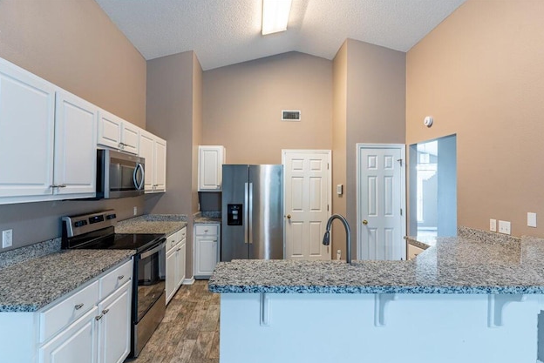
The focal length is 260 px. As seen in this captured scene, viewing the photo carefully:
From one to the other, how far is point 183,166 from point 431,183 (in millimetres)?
7359

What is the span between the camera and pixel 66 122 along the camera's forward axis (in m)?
1.85

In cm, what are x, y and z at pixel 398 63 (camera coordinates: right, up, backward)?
(198, 185, -413)

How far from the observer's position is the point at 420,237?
9.40 ft

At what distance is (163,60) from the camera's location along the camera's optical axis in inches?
159

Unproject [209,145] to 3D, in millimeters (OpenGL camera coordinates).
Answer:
(-1094, 626, -4634)

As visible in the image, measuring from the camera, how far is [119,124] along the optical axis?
8.65ft

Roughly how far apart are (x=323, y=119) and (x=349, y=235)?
3824mm

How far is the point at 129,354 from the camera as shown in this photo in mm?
2247

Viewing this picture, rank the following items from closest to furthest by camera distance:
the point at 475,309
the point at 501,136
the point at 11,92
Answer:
1. the point at 475,309
2. the point at 11,92
3. the point at 501,136

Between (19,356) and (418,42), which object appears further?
(418,42)

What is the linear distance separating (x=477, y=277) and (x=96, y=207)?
123 inches

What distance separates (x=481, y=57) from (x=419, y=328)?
2.78 m

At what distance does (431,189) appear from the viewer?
8.05m

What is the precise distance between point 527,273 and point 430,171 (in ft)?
24.7

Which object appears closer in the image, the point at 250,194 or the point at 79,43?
the point at 79,43

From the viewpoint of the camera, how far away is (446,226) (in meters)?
4.33

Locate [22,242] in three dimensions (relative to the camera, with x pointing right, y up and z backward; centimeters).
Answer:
(-172, -42, -182)

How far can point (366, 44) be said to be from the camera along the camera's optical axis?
13.5 feet

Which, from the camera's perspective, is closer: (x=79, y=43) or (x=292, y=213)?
(x=79, y=43)

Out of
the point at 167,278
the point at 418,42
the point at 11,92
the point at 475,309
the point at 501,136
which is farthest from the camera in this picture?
the point at 418,42

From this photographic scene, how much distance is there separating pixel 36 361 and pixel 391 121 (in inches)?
177

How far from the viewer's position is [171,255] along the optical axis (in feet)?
10.6
